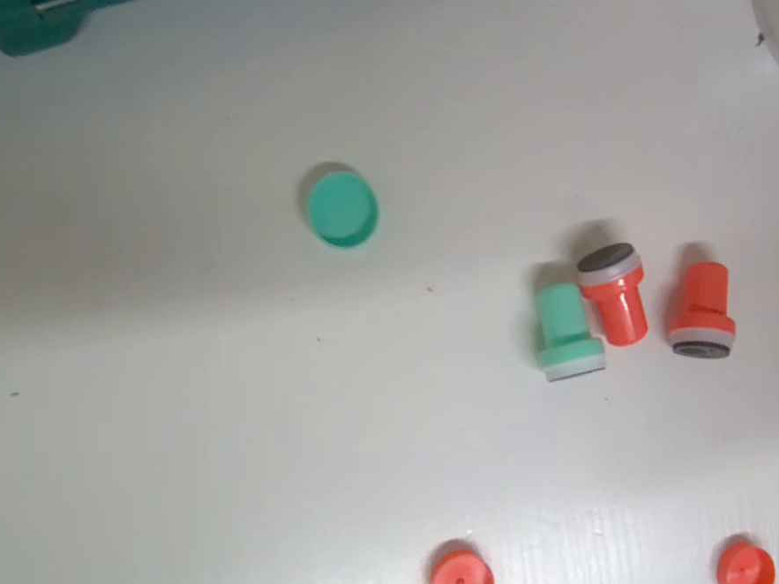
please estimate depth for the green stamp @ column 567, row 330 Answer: 23.3 cm
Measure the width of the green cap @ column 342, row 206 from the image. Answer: 2.6 cm
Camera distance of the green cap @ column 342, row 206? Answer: 22.2 cm
